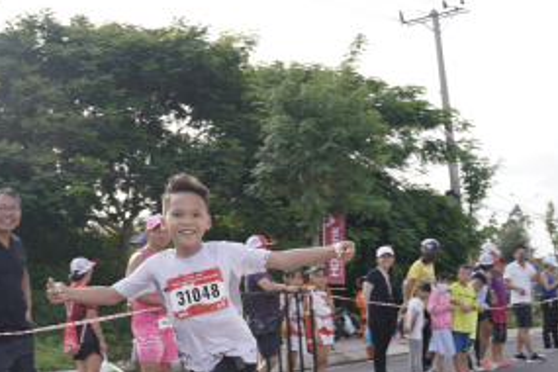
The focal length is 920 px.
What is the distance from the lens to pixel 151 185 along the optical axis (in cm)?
3000

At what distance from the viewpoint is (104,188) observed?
29937 millimetres

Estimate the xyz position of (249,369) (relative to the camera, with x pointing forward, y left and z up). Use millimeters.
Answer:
(4789, 154, -964)

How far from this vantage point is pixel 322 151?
21.0 metres

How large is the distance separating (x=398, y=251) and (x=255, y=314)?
61.6 feet

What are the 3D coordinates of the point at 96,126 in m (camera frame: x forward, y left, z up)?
(29.09, 5.81, 1.91)

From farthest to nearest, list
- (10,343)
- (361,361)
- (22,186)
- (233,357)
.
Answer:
(22,186) > (361,361) > (10,343) > (233,357)

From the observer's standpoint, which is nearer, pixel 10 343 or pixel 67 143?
pixel 10 343

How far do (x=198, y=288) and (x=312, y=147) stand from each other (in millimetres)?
16539

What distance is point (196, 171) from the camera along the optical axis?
28.8 metres

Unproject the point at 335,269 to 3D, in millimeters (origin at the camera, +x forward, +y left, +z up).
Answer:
(22570, -1371, -2038)

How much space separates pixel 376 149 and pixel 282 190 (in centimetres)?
239

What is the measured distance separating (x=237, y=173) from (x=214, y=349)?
23977mm

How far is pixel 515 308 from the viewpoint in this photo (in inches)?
666

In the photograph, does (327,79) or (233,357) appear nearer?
(233,357)

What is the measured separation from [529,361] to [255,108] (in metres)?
15.9

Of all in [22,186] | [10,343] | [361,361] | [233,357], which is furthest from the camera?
[22,186]

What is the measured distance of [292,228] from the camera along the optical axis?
2851cm

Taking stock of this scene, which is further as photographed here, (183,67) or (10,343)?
(183,67)

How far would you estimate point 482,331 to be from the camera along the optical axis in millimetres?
15712

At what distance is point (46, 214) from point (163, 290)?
25.2 meters

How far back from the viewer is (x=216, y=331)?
4.75 m

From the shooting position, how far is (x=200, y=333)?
15.6ft
